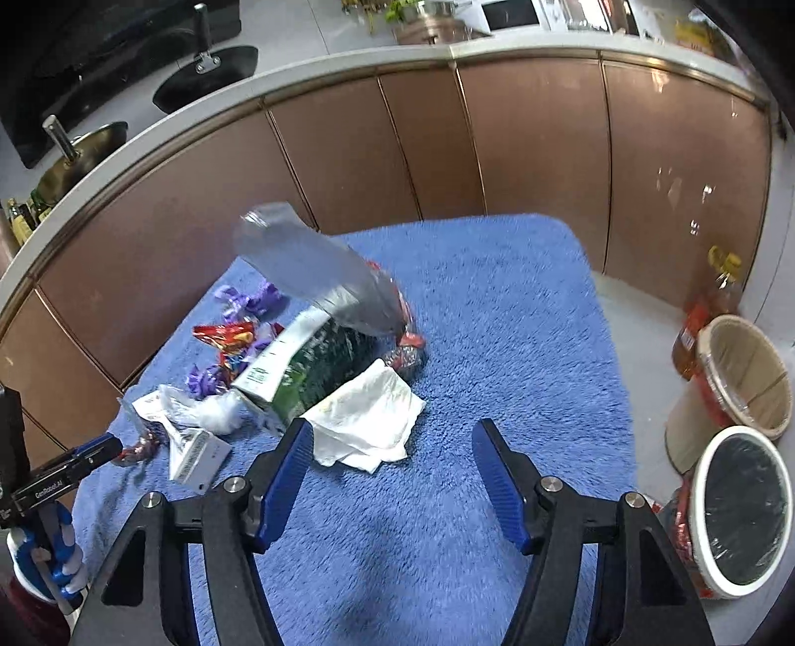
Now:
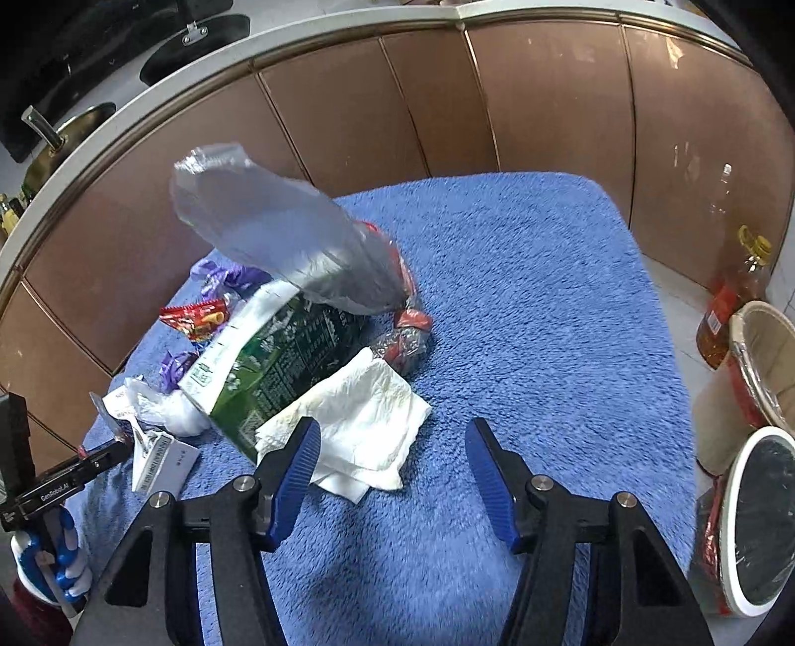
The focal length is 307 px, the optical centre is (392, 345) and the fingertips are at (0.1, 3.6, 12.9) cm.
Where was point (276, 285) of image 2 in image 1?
[313, 312]
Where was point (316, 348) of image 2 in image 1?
[339, 360]
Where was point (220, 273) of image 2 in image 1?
[241, 299]
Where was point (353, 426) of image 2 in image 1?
[369, 416]
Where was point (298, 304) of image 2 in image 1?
[328, 327]
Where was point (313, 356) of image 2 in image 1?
[337, 366]
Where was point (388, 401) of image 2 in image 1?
[394, 398]
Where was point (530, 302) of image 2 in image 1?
[500, 326]
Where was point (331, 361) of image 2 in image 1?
[348, 371]
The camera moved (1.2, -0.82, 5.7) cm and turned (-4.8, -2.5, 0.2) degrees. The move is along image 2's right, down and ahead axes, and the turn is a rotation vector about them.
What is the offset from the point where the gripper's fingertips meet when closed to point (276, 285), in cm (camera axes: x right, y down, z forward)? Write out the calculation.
In image 1: (313, 312)
Lens distortion: too large to triangulate
Depth ≈ 13.9 cm
Right of the camera ≈ -5.6 cm
Down from the camera ≈ -2.9 cm
Offset = (right, down, depth) - fingertips = (-5.6, -2.9, 13.9) - (0.1, 3.6, 12.9) = (-5.7, -6.5, 1.0) cm
Between the fingers? no
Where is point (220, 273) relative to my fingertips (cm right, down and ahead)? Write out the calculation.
In image 1: (241, 299)
Lens distortion: too large to triangulate
Depth ≈ 27.1 cm
Right of the camera ≈ -17.5 cm
Down from the camera ≈ -7.3 cm
Offset = (right, down, depth) - fingertips = (-17.5, -7.3, 27.1) - (0.1, 3.6, 12.9) = (-17.6, -10.9, 14.2) cm
Between the fingers? no
